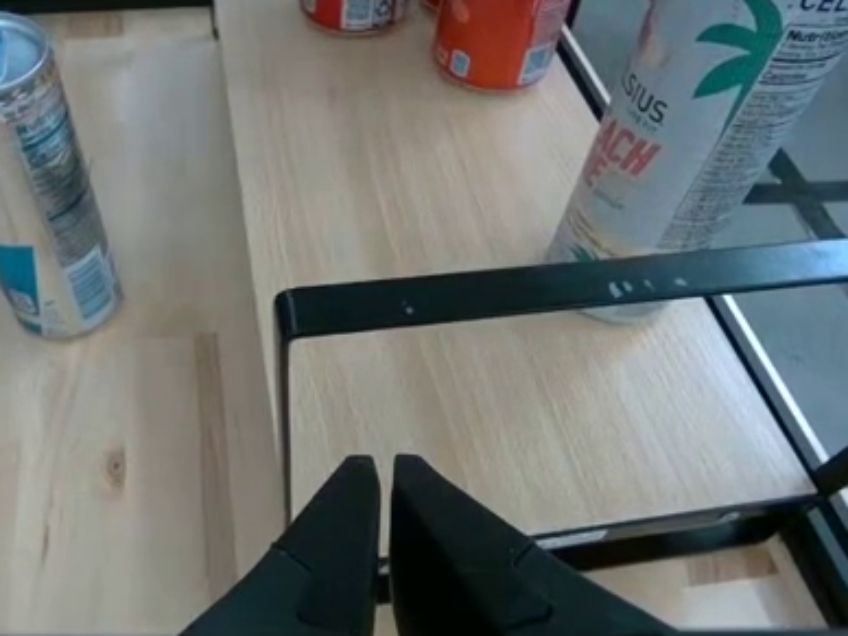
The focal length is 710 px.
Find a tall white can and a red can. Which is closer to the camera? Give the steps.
Tall white can: at (746, 40), depth ≈ 19.5 cm
Red can: at (501, 16), depth ≈ 34.7 cm
Comparison: 19.5 < 34.7
Closer: tall white can
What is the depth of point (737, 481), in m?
0.26
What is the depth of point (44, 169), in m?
0.27
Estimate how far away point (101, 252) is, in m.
0.32
